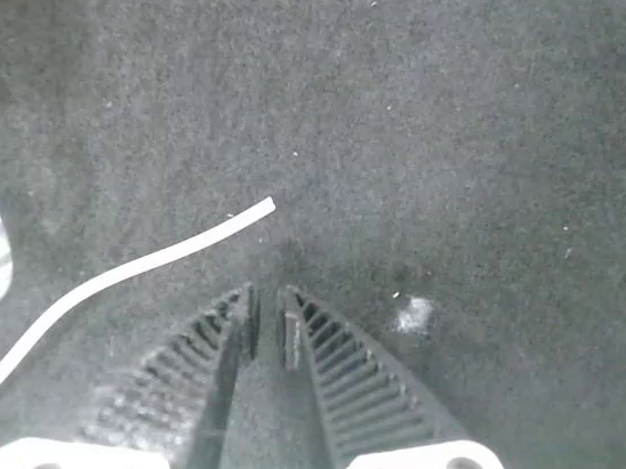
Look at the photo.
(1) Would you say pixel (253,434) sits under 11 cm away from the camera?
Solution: no
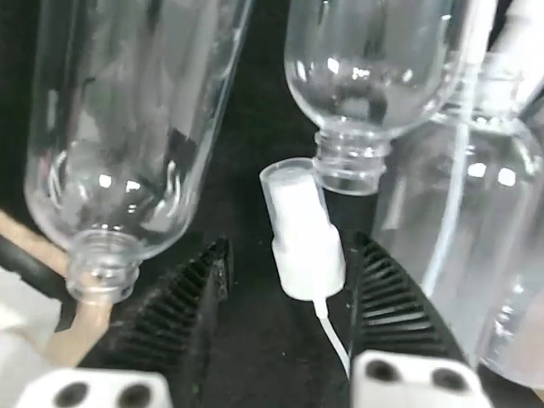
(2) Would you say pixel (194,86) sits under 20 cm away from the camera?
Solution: yes
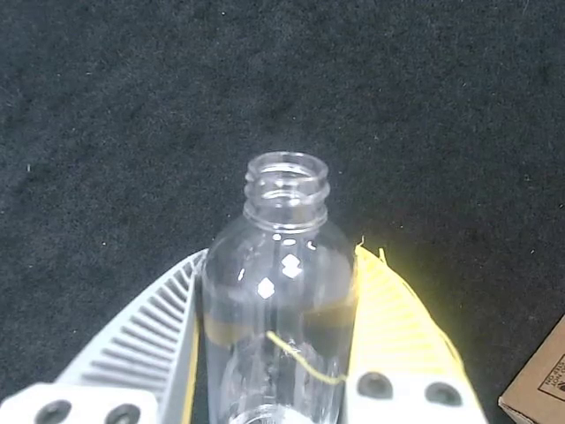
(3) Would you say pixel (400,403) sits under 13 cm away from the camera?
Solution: yes
